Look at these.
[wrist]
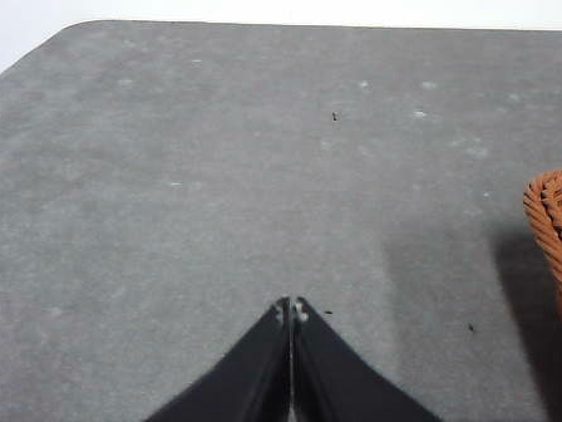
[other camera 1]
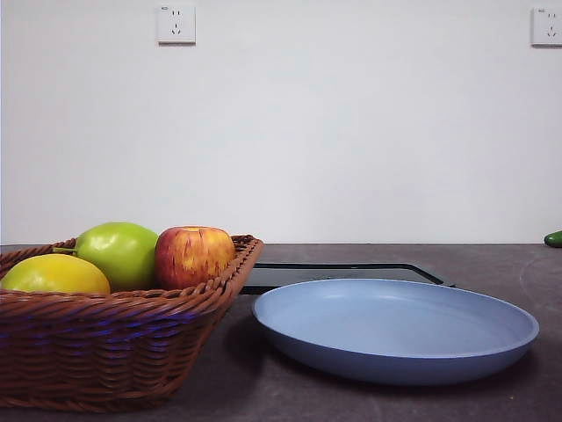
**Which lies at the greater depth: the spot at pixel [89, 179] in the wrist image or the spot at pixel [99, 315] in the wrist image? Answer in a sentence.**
The farther one is the spot at pixel [89, 179] in the wrist image.

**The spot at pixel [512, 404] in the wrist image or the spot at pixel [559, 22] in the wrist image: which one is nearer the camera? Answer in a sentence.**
I'd say the spot at pixel [512, 404] in the wrist image.

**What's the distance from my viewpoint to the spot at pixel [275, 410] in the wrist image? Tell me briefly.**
Somewhere near 10.1 cm.

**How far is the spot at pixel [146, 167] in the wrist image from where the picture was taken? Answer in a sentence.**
Its depth is about 43.1 cm.

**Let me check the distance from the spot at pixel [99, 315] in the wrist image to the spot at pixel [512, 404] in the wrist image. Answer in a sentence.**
I'd say 20.6 cm.

